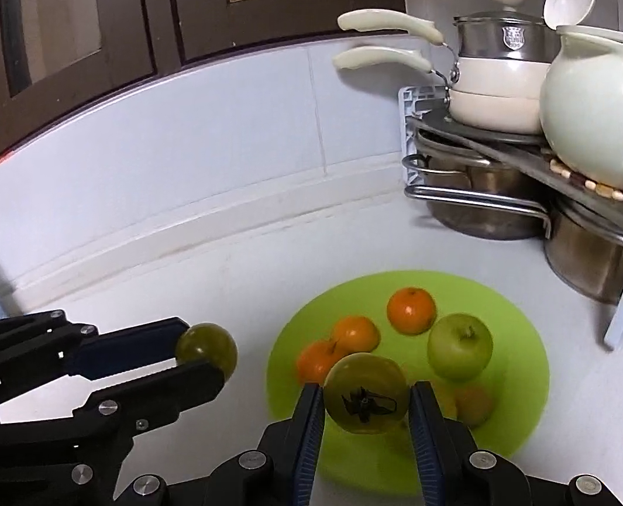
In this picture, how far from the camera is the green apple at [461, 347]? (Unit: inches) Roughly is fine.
9 inches
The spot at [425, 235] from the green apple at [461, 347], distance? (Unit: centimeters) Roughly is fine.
23 centimeters
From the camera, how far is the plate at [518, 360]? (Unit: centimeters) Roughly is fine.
23 centimeters
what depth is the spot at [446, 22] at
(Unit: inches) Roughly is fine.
17 inches
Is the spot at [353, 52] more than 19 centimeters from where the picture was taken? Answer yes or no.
yes
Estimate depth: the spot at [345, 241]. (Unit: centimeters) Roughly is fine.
46 centimeters
